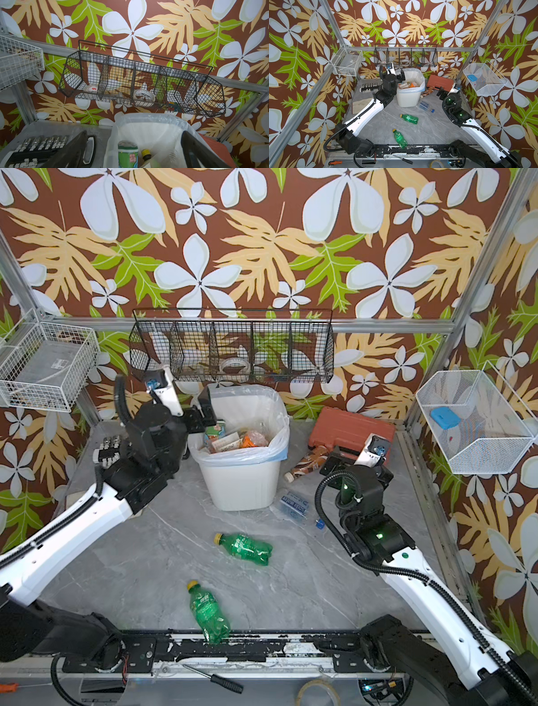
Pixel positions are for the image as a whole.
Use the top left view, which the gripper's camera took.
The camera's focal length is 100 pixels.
* **camera-to-yellow-capped bottle at column 146, row 153 distance:** 0.326m
* **more distant of the green-labelled bottle at column 127, row 155 / the point at column 78, row 15:** The point at column 78, row 15
* **the point at column 185, row 14 vs the point at column 143, row 108 closest:** The point at column 185, row 14
